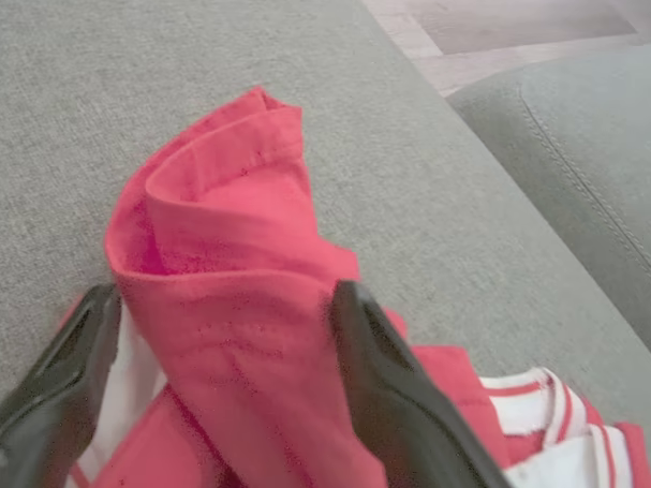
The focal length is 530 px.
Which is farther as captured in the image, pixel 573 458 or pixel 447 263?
pixel 447 263

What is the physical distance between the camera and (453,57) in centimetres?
120.4

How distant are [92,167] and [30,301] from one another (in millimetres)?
55

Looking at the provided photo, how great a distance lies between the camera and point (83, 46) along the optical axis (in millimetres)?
205

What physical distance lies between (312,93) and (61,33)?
0.123m

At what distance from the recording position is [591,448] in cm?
20.6

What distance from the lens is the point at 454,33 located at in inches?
49.59

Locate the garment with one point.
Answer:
(216, 220)

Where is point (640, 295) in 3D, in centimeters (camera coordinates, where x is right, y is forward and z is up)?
(24.2, 47.1, -3.9)

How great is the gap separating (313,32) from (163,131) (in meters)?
0.135

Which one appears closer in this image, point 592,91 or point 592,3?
point 592,91

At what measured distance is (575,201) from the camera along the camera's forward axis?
48.4 cm

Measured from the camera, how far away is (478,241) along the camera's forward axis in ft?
0.911

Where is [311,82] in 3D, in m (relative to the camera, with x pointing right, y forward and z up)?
(-0.007, 0.272, 0.082)

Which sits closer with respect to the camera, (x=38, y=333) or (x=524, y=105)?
(x=38, y=333)

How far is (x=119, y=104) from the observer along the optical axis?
200mm

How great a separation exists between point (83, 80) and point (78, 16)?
4.0 centimetres

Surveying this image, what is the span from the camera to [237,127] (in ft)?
0.510
